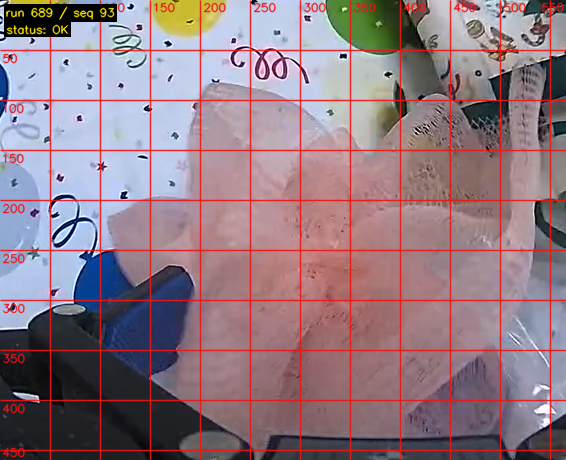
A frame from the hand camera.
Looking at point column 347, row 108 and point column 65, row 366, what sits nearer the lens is point column 65, row 366.
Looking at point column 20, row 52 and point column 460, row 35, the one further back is point column 20, row 52.
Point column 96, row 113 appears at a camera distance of 24.4 centimetres.
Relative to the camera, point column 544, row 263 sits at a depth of 22.1 centimetres.
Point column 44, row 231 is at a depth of 22.6 centimetres.
